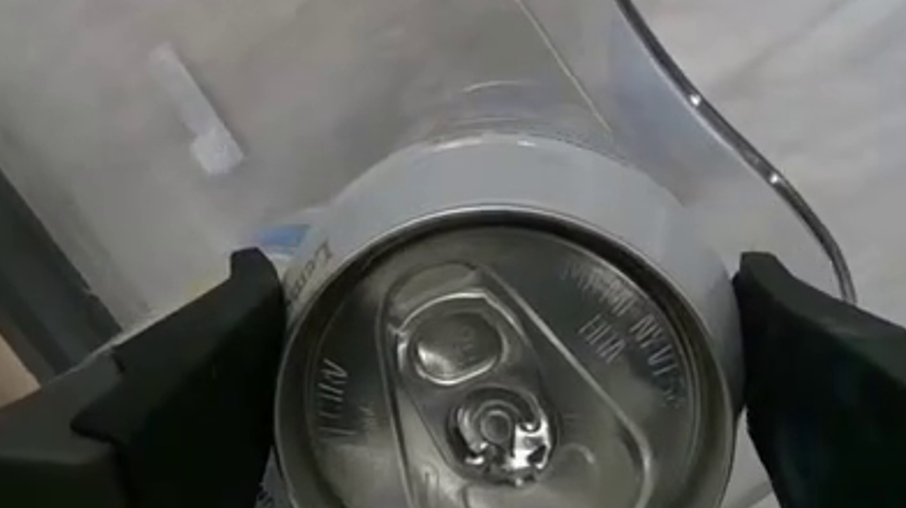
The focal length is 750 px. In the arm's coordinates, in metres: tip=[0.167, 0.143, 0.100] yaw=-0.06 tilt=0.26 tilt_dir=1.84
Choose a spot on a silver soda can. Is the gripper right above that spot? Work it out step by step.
Silver soda can: pixel (500, 391)
Going straight down, the gripper lands at: (518, 297)
Offset right in the image ≈ -0.003 m
Offset up in the image ≈ -0.008 m
Image right, in the arm's axes = (cos(yaw), sin(yaw)) = (cos(-0.06), sin(-0.06)) = (0.998, -0.060)
Image up, in the arm's axes = (-sin(yaw), cos(yaw)) = (0.060, 0.998)
Move = offset right * image right + offset up * image up = -0.003 * (0.998, -0.060) + (-0.008) * (0.060, 0.998) = (-0.003, -0.008) m
Target = tip + move = (0.167, 0.143) + (-0.003, -0.008) = (0.164, 0.135) m
Length of the move = sqrt((-0.003)^2 + (-0.008)^2) = 0.009 m
Lined up (within 0.02 m)? 0.009 < 0.02, so yes
